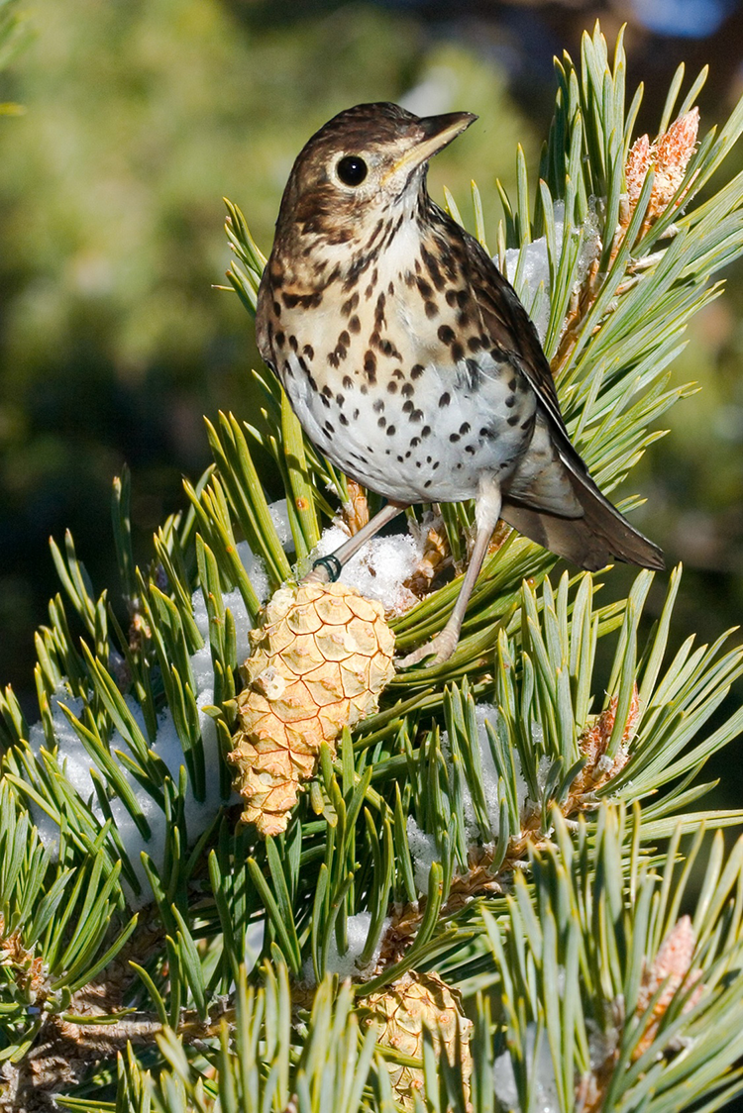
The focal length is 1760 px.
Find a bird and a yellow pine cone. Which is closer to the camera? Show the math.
Bird: at (421, 356), depth ≈ 43.0 cm
Yellow pine cone: at (305, 690), depth ≈ 32.0 cm
Depths: 32.0 < 43.0
Closer: yellow pine cone
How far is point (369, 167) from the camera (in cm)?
43.8
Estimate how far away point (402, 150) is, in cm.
43.2
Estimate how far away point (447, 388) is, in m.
0.432
